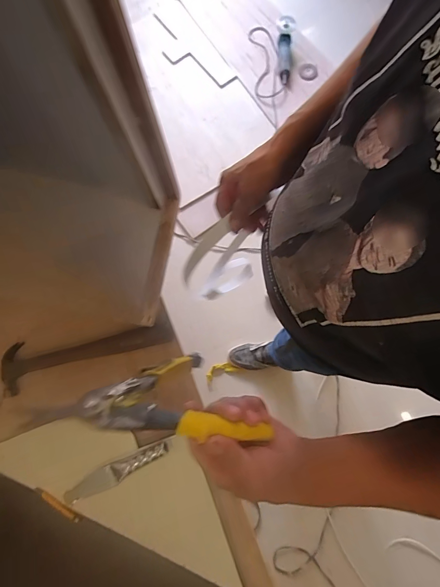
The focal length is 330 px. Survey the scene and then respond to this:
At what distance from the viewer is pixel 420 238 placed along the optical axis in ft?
0.695

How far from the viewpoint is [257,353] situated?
1302 mm

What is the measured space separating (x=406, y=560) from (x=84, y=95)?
1.861 m

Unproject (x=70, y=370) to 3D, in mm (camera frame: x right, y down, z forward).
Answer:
(-283, 145, 617)

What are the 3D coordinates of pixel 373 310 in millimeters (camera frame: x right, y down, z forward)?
(120, 14, 256)

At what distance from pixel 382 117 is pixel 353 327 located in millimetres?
167

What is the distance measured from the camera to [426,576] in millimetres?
1283

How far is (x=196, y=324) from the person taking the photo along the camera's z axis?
1.351m

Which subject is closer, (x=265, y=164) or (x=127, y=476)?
(x=265, y=164)

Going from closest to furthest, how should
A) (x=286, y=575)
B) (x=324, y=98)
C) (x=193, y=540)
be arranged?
(x=324, y=98) → (x=193, y=540) → (x=286, y=575)

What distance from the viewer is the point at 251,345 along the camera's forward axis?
1338mm

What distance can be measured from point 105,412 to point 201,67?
6.324 ft

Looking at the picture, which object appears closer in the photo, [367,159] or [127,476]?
[367,159]

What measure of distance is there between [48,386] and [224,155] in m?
1.499

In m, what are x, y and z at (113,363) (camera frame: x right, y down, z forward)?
(-0.200, 0.132, 0.614)

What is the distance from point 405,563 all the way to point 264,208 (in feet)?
5.281

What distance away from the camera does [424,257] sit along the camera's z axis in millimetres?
210

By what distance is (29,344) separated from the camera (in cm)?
63.8

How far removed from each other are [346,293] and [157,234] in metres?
0.400

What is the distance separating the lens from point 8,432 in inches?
23.74

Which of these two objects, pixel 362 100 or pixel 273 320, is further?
pixel 273 320

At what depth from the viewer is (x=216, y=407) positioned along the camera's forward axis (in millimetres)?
338

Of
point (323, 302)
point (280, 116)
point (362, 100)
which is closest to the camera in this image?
point (362, 100)
